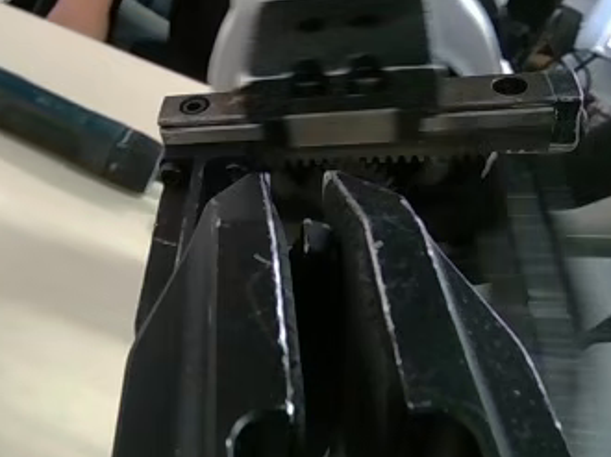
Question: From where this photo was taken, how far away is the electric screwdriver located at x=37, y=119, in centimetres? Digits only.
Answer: 46.0

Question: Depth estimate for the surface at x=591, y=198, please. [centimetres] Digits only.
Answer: 33.2

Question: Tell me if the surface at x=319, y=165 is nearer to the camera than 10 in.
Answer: Yes.

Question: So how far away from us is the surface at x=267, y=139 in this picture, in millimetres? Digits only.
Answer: 132

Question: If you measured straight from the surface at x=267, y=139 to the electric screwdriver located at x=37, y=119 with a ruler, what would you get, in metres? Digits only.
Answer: 0.371

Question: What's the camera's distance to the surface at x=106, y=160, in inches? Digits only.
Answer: 18.4

